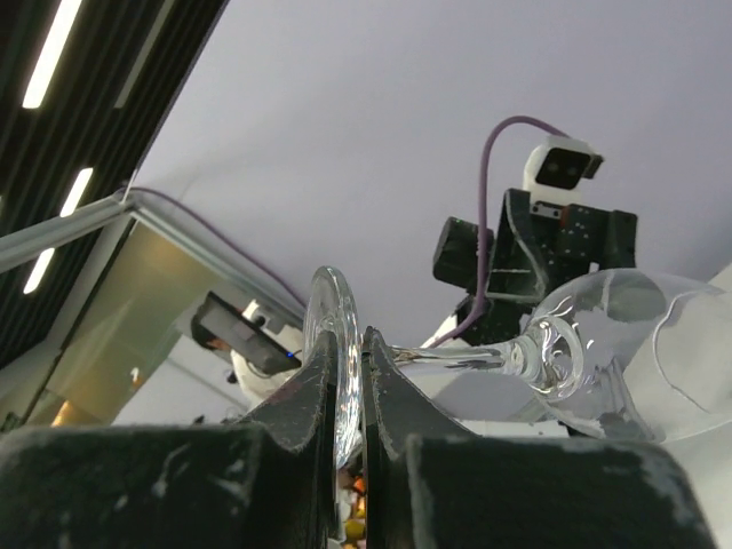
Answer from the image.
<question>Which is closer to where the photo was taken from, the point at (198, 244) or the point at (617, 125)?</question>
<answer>The point at (617, 125) is the nearer one.</answer>
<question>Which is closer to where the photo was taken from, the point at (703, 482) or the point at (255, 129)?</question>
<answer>The point at (703, 482) is the nearer one.</answer>
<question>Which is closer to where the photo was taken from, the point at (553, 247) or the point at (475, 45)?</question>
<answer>The point at (553, 247) is the nearer one.</answer>
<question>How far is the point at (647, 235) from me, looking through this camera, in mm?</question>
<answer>Around 804 mm.</answer>
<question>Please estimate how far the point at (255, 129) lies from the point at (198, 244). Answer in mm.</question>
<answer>I get 249 mm.</answer>
